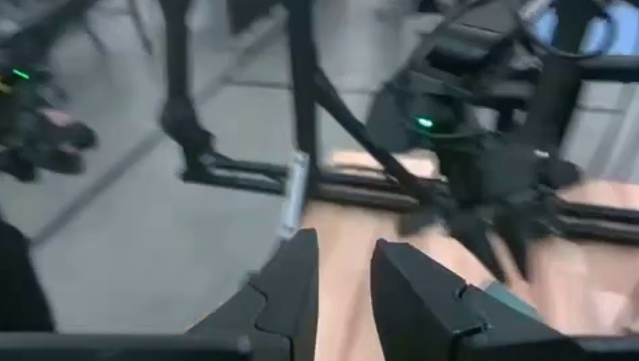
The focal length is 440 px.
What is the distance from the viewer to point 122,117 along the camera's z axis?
3107 millimetres

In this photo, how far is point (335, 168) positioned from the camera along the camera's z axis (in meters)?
0.893

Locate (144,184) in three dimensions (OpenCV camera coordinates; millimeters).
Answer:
(-993, 22, 2415)

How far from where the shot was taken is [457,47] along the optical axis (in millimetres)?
436

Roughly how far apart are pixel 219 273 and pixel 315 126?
4.280ft

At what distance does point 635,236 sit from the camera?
70.8cm

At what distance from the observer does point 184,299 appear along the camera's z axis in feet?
5.767

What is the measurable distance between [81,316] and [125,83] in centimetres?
244.1

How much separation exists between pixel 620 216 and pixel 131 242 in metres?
1.921

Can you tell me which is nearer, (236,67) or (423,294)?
(423,294)

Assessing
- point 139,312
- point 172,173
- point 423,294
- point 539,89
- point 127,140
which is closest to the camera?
point 423,294

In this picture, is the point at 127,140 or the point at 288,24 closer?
the point at 288,24

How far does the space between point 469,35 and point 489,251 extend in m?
0.217

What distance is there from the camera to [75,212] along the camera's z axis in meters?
2.233

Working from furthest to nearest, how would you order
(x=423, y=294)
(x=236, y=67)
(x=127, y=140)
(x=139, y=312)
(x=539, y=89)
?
(x=236, y=67), (x=127, y=140), (x=139, y=312), (x=539, y=89), (x=423, y=294)

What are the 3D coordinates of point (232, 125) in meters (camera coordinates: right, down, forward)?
(-0.599, -0.377, 2.948)

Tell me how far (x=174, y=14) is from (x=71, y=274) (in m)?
1.624

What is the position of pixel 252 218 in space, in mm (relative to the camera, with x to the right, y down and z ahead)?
(-337, 186, 2165)

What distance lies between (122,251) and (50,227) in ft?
1.570

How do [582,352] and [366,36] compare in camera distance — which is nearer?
[582,352]

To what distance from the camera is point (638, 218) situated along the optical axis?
0.735 m

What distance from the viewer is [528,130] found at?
24.78 inches

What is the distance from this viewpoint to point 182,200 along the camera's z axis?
2.289 metres
